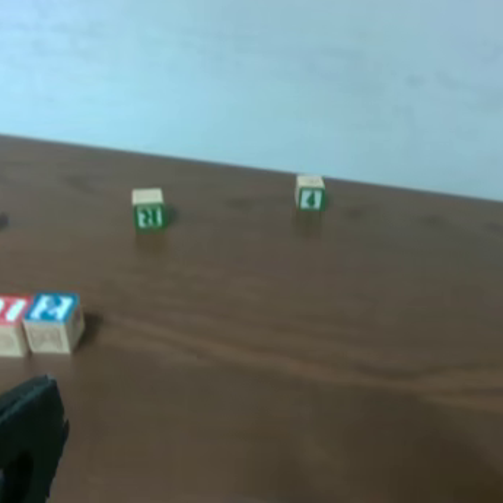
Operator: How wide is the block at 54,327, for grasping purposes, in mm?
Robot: ~39mm.
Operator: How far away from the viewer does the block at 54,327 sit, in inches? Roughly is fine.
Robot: ~13in.
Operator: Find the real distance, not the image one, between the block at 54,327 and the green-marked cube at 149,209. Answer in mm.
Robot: ~175mm.
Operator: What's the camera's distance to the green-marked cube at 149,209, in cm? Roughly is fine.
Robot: ~47cm.
